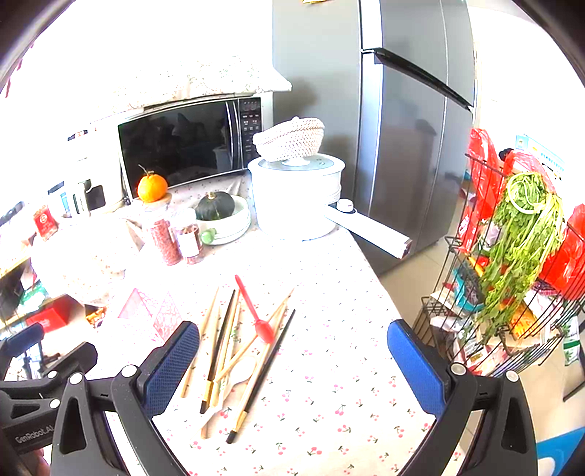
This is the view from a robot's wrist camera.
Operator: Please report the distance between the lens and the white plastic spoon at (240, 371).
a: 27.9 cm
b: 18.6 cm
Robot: a
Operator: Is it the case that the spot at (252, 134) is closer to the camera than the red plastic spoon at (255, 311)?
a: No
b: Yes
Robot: a
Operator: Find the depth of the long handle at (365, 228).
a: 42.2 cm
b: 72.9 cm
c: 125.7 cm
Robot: a
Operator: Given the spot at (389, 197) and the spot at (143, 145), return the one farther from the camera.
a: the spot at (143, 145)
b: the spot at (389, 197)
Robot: b
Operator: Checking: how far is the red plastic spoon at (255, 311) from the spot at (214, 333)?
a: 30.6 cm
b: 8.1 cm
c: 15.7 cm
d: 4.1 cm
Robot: b
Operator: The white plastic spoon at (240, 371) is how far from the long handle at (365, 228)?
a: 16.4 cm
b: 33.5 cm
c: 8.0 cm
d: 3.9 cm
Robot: b
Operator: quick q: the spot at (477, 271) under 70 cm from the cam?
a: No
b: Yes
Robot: b
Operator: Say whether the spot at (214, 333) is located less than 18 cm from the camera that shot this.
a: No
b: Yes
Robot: a
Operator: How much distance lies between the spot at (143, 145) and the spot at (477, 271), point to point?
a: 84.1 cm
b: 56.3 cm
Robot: a
